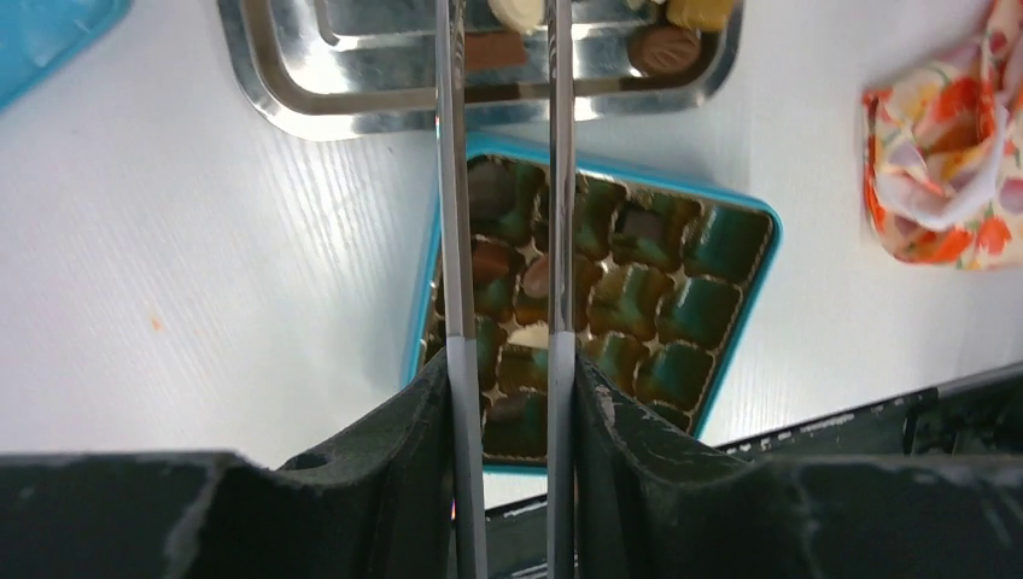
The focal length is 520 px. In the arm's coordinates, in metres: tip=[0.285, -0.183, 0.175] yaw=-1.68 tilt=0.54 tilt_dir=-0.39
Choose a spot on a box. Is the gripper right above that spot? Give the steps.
Box: pixel (748, 217)
Where the gripper would land: (474, 240)
Error right in the image ≈ 0.148 m
Error up in the image ≈ 0.006 m
Image right, in the arm's axes = (cos(yaw), sin(yaw)) = (cos(-1.68), sin(-1.68)) = (-0.109, -0.994)
Image up, in the arm's axes = (-sin(yaw), cos(yaw)) = (0.994, -0.109)
Move = error right × image right + error up × image up = 0.148 × (-0.109, -0.994) + 0.006 × (0.994, -0.109) = (-0.010, -0.148) m
Goal = tip + move = (0.285, -0.183) + (-0.010, -0.148) = (0.275, -0.331) m
Length of the move = √((-0.010)² + (-0.148)²) = 0.148 m
Lined up (within 0.02 m)? 0.148 ≥ 0.02, so no
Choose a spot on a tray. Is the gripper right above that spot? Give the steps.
Tray: pixel (302, 97)
Where the gripper would land: (474, 240)
Error right in the image ≈ -0.081 m
Error up in the image ≈ 0.070 m
Image right, in the arm's axes = (cos(yaw), sin(yaw)) = (cos(-1.68), sin(-1.68)) = (-0.109, -0.994)
Image up, in the arm's axes = (-sin(yaw), cos(yaw)) = (0.994, -0.109)
Move = error right × image right + error up × image up = -0.081 × (-0.109, -0.994) + 0.070 × (0.994, -0.109) = (0.078, 0.073) m
Goal = tip + move = (0.285, -0.183) + (0.078, 0.073) = (0.363, -0.110) m
Length of the move = √(0.078² + 0.073²) = 0.107 m
Lined up (within 0.02 m)? 0.107 ≥ 0.02, so no
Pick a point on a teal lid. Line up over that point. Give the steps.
Teal lid: pixel (48, 30)
Where the gripper would land: (474, 240)
Error right in the image ≈ -0.183 m
Error up in the image ≈ 0.099 m
Image right, in the arm's axes = (cos(yaw), sin(yaw)) = (cos(-1.68), sin(-1.68)) = (-0.109, -0.994)
Image up, in the arm's axes = (-sin(yaw), cos(yaw)) = (0.994, -0.109)
Move = error right × image right + error up × image up = -0.183 × (-0.109, -0.994) + 0.099 × (0.994, -0.109) = (0.118, 0.171) m
Goal = tip + move = (0.285, -0.183) + (0.118, 0.171) = (0.403, -0.012) m
Length of the move = √(0.118² + 0.171²) = 0.208 m
Lined up to begin with (within 0.02 m)? 0.208 ≥ 0.02, so no
